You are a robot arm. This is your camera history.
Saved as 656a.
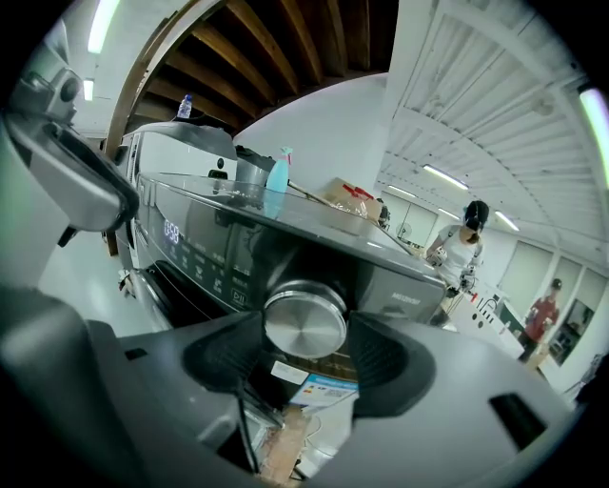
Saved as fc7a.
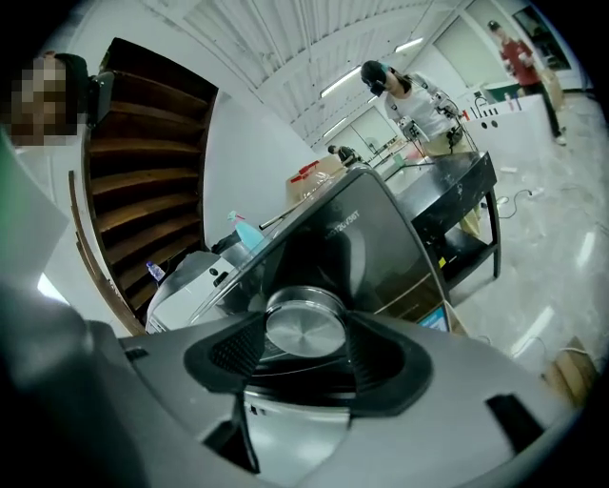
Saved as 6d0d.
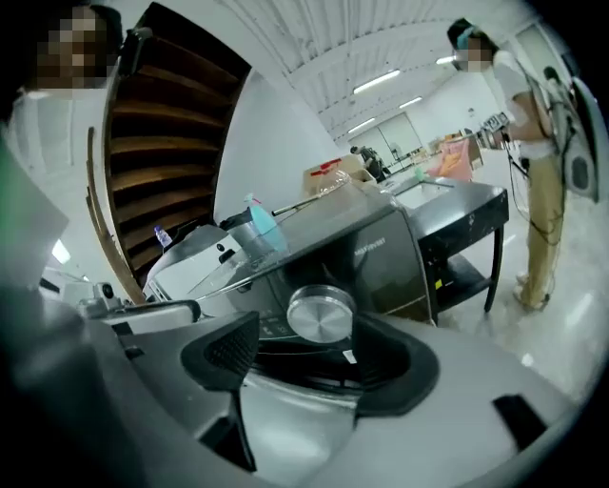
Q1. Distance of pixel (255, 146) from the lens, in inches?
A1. Estimated at 54.4 inches.

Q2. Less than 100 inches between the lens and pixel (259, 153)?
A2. yes

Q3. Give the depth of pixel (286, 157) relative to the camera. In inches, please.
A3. Pixel (286, 157) sits about 56.1 inches away.

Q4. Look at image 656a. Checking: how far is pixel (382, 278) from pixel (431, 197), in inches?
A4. Around 277.4 inches, point to point.

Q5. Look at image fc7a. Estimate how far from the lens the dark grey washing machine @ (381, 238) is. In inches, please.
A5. Maybe 3.3 inches.

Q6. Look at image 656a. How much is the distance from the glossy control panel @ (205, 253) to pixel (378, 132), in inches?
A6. About 76.7 inches apart.

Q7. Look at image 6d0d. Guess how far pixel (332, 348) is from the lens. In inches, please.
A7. That's 6.1 inches.

